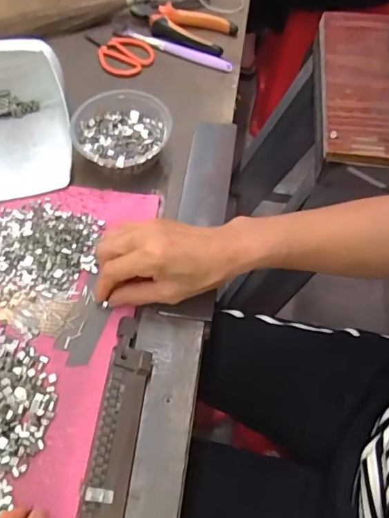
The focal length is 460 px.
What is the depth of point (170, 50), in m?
0.62
